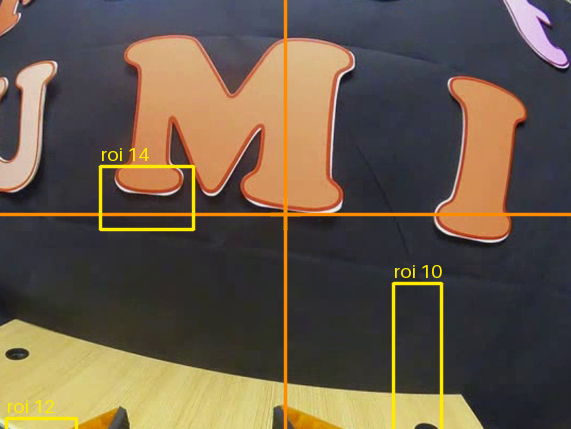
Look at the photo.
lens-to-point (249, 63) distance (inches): 19
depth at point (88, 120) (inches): 19
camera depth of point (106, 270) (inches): 21
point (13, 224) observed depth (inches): 20
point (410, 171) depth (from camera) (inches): 19
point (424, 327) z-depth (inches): 21
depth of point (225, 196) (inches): 20
